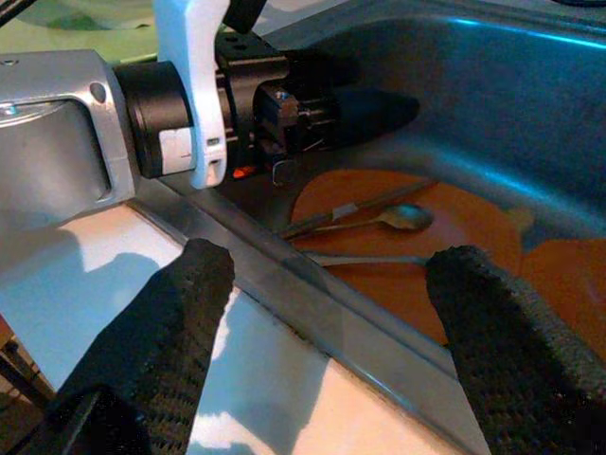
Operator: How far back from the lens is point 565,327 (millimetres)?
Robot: 66mm
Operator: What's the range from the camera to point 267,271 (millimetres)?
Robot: 161mm
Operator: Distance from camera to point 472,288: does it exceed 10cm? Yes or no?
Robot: No
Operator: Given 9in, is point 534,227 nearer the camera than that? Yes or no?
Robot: No
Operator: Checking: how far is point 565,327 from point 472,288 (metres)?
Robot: 0.018m
